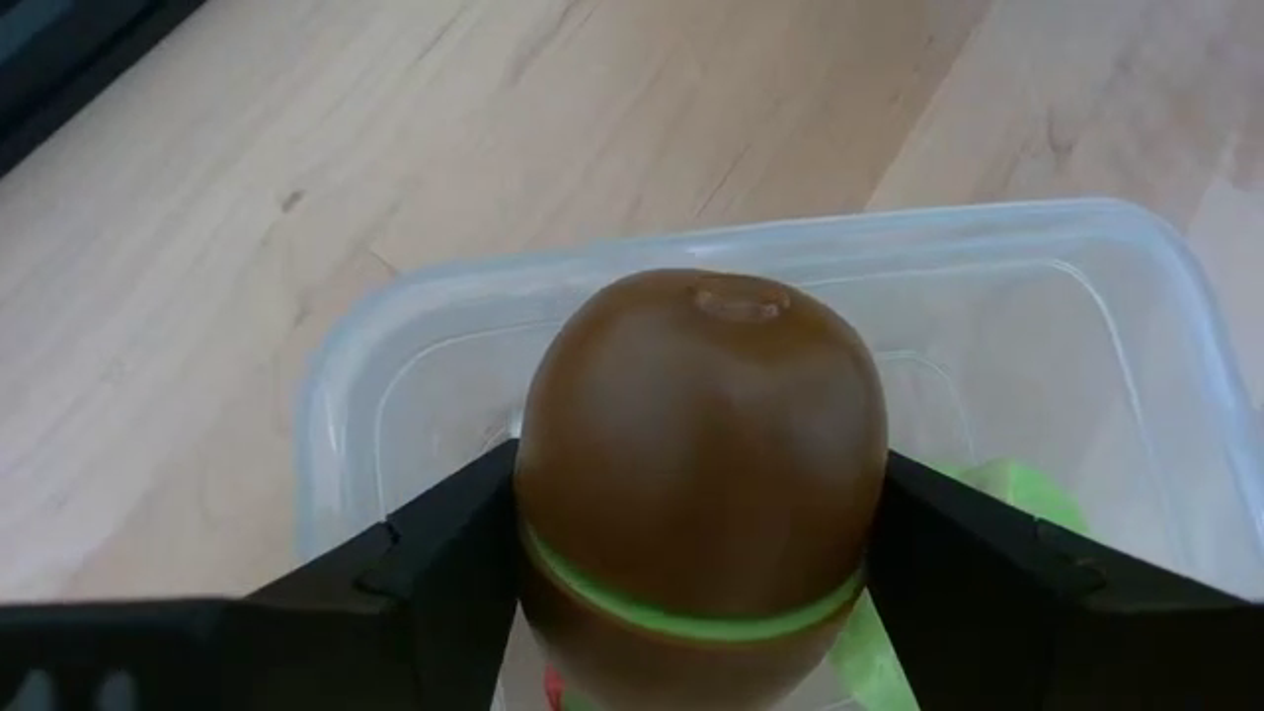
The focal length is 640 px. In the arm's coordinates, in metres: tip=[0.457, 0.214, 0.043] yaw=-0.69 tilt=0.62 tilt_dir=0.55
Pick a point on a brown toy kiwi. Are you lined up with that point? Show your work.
Brown toy kiwi: pixel (704, 445)
Where the gripper would land if lowered straight down: (695, 473)
Offset right in the picture ≈ -0.010 m
Offset up in the picture ≈ 0.002 m
Picture right, in the arm's axes = (cos(yaw), sin(yaw)) = (cos(-0.69), sin(-0.69)) = (0.771, -0.637)
Picture up, in the arm's axes = (-sin(yaw), cos(yaw)) = (0.637, 0.771)
Move = offset right · picture right + offset up · picture up = -0.010 · (0.771, -0.637) + 0.002 · (0.637, 0.771) = (-0.006, 0.008) m
Goal = tip + move = (0.457, 0.214) + (-0.006, 0.008) = (0.451, 0.222) m
Length of the move = √((-0.006)² + 0.008²) = 0.010 m
Lined up (within 0.02 m)? 0.010 < 0.02, so yes
